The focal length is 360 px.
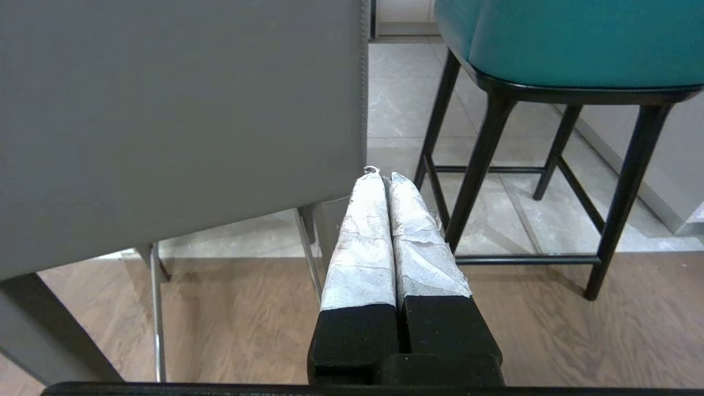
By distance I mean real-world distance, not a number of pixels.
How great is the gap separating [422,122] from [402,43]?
1000 millimetres

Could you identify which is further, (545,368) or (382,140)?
(382,140)

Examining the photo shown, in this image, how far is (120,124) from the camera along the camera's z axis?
0.785 feet

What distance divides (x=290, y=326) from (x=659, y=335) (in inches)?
32.88

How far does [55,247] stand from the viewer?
28.5 centimetres

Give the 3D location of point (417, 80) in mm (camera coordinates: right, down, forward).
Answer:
(340, -629, 1827)

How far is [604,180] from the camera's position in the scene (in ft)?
3.97

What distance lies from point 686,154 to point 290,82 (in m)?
1.12

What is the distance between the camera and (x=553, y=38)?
453 millimetres

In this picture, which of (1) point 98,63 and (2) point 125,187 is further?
(2) point 125,187

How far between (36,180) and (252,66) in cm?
16.9

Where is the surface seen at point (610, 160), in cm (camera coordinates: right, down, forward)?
(91.2, -14.8, 124.2)

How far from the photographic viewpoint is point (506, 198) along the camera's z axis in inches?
45.25

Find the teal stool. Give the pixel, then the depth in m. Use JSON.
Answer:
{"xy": [566, 43], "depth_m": 0.454}

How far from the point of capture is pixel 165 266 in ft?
3.16

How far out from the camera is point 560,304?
857 mm

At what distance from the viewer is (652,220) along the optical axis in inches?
41.96
